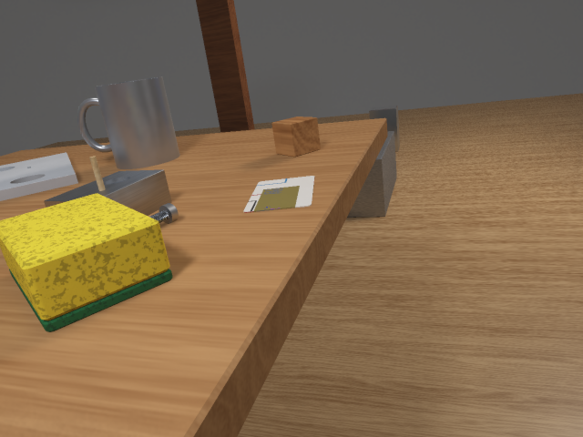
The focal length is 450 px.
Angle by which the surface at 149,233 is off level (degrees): 90
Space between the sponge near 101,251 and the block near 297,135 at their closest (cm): 24.1
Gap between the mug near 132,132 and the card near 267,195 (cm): 21.0
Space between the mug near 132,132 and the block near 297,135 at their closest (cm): 14.9
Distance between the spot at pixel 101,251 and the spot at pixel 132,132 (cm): 37.0
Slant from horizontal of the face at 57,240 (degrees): 0
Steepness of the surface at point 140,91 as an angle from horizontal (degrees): 90
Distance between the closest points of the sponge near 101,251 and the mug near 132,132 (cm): 26.0
